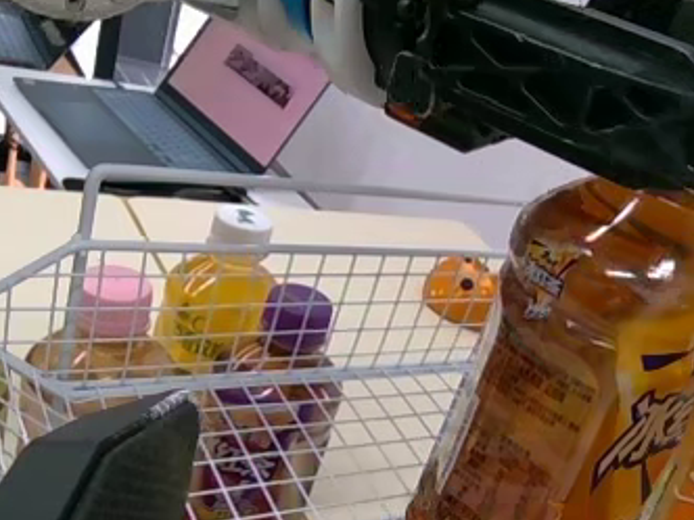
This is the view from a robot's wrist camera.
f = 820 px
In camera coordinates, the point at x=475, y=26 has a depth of 19.2 cm.
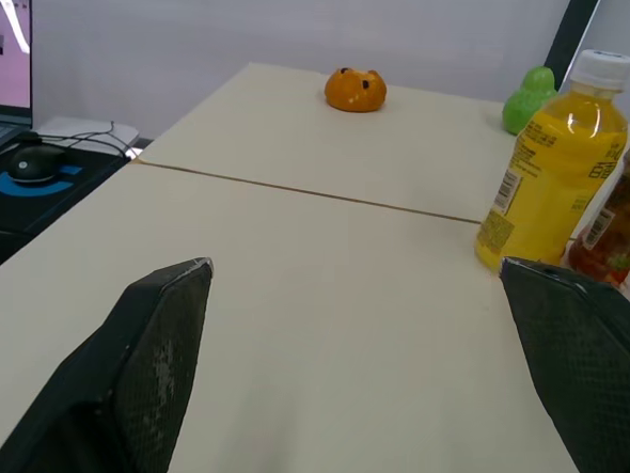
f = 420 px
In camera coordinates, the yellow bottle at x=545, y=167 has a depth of 25.5 cm.
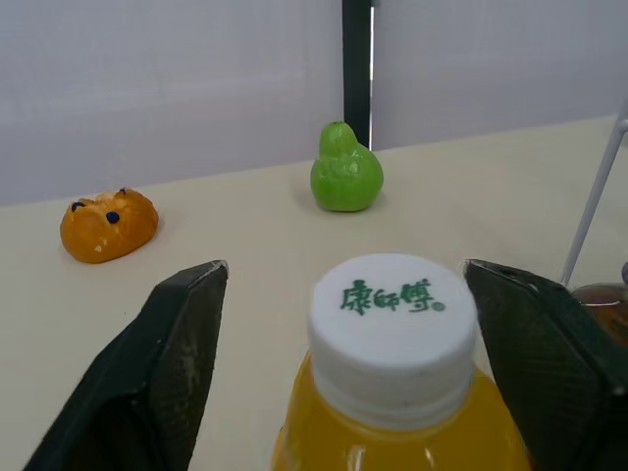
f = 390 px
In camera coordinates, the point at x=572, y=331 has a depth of 6.3 cm.
